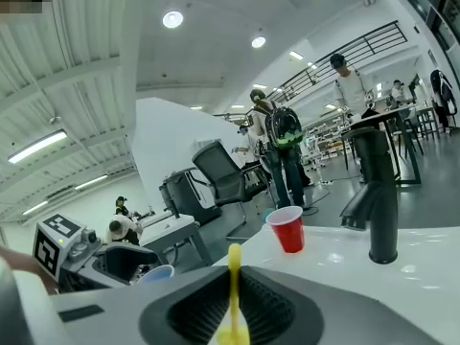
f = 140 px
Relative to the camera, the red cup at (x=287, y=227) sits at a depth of 25.3 cm.
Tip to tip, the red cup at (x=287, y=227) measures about 9.1 cm.
